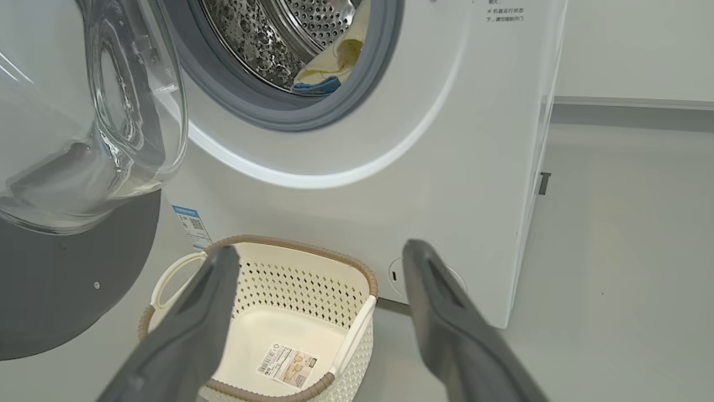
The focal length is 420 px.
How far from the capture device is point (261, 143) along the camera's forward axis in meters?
0.569

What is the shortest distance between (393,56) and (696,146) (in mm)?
837

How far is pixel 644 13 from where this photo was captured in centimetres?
84.3

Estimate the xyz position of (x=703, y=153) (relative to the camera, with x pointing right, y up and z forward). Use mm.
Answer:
(709, 98, 895)

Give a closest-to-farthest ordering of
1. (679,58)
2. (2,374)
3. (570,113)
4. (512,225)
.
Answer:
(512,225), (2,374), (679,58), (570,113)

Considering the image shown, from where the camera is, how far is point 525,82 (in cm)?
36.4

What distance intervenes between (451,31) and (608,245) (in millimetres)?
524

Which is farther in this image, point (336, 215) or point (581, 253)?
point (581, 253)

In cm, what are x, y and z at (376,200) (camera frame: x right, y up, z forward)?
(2.2, 0.0, 51.8)

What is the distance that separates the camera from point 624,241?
28.34 inches

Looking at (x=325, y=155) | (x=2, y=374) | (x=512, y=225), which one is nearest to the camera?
(x=512, y=225)

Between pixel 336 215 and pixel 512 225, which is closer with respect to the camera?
pixel 512 225

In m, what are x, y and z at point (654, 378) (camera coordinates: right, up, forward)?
(0.363, -0.217, 0.529)

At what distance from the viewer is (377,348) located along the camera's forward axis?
60.2 cm

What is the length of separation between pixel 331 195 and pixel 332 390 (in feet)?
0.769

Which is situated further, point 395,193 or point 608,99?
point 608,99

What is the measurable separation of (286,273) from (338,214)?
5.72 inches

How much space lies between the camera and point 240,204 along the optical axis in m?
0.645

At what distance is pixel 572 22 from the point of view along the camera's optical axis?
888 millimetres

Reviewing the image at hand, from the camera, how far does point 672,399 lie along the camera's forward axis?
50.6 centimetres

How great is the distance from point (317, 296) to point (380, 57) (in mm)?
364

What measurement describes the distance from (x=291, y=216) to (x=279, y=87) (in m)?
0.188

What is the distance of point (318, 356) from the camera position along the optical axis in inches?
23.42
